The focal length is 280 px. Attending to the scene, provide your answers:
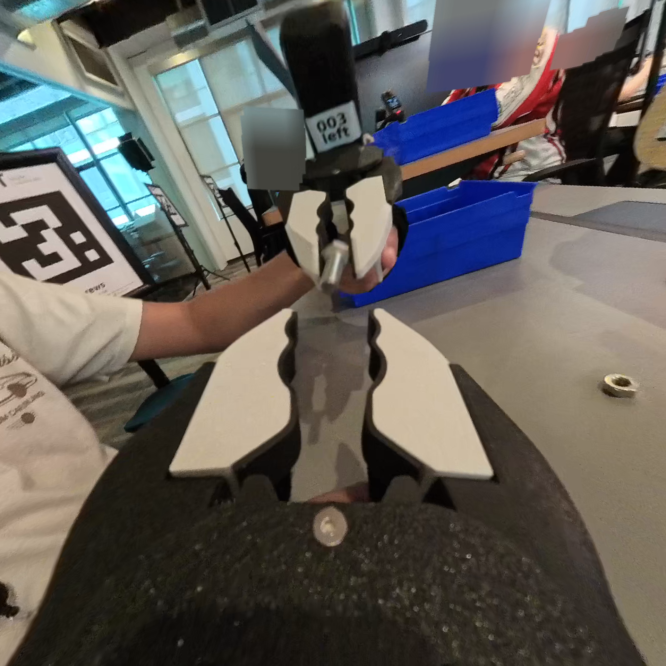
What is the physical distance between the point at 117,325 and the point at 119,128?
5179 millimetres

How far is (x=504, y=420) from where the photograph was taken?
0.07m

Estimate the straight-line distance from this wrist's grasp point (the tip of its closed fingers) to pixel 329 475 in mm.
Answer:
144

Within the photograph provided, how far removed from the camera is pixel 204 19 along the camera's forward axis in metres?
3.15

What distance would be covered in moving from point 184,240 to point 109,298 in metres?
1.89

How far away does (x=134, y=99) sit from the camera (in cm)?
363.6

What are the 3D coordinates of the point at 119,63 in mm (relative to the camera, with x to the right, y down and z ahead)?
(-2674, -3373, 3494)

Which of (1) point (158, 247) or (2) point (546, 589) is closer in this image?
(2) point (546, 589)

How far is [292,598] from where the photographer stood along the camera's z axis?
4.1cm

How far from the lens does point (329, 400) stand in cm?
29.2

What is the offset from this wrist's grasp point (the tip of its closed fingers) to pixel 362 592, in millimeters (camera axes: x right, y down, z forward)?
(5, 49, -101)

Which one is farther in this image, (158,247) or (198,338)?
(158,247)

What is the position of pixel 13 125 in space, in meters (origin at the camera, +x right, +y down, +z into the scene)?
(-3.809, -2.470, 3.330)

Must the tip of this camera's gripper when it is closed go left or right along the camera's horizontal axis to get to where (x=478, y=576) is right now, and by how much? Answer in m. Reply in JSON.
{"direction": "right", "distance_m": 0.023}

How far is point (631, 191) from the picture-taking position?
52.0 centimetres

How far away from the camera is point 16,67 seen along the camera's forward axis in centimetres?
238.1

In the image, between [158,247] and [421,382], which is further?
[158,247]

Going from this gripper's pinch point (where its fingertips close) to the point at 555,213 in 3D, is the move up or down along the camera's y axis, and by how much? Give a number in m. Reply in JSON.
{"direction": "up", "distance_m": 0.223}

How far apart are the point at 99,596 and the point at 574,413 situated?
0.27m

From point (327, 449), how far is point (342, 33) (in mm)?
293

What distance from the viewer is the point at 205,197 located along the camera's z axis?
458.6cm

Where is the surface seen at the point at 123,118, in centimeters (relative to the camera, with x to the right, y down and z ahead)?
(-284.0, -291.0, 379.0)

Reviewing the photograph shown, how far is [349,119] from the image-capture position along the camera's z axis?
0.22 metres

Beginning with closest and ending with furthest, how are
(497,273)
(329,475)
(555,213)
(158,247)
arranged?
(329,475)
(497,273)
(555,213)
(158,247)

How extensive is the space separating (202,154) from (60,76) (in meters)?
1.74

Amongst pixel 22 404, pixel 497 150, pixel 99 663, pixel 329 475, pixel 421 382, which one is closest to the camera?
pixel 99 663

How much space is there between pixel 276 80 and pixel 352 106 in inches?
209.83
